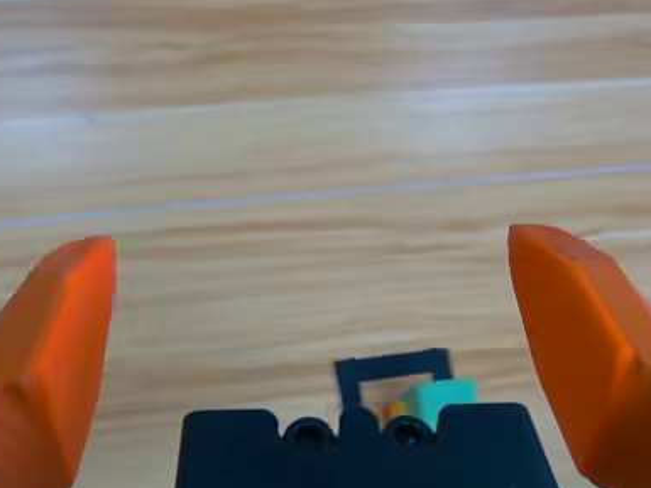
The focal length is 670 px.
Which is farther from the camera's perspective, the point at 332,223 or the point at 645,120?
the point at 645,120

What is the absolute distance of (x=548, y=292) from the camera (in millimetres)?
119

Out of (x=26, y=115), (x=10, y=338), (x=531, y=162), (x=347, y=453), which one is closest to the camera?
(x=347, y=453)

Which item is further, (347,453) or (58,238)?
(58,238)

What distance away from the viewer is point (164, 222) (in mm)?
588

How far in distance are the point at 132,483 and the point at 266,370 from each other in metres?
0.138

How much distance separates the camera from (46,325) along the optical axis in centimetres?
10.0

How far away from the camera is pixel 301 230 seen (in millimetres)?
605

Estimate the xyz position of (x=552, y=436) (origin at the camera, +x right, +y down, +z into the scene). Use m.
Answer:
(0.188, 0.161, 0.578)

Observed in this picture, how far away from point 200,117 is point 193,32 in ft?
0.317

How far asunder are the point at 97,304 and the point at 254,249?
1.552ft

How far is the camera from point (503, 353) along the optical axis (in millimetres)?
597

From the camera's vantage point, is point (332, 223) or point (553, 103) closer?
point (332, 223)

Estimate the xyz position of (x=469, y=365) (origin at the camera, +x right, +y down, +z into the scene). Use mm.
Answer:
(123, 104, 589)

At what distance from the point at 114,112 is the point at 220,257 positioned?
0.177m

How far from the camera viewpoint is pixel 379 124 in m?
0.650

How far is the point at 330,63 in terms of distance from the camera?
66.5cm

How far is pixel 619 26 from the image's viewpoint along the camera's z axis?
0.729m

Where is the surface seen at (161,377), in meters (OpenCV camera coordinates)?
(-0.136, 0.111, 0.547)

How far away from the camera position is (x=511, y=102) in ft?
2.229

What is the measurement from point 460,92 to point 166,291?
0.351 meters

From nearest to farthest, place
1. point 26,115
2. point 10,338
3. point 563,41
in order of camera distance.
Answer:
point 10,338, point 26,115, point 563,41

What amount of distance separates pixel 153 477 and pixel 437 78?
1.501 feet
